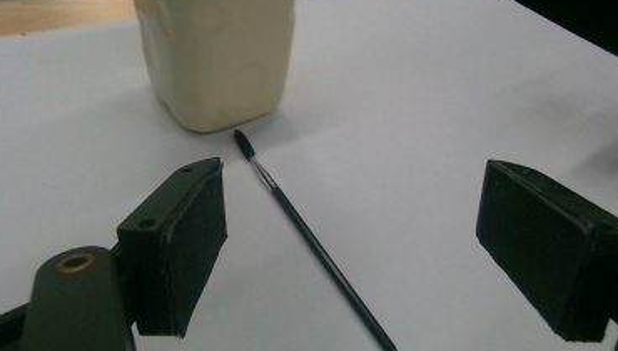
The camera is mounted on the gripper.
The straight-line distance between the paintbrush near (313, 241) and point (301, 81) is 16 cm.
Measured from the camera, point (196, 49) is 20 cm away.
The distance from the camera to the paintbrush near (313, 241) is 21 cm.
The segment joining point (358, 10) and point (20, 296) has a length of 41 cm.
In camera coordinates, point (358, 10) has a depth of 43 cm.
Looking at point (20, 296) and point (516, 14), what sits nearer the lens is point (20, 296).
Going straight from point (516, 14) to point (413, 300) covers 48 cm.
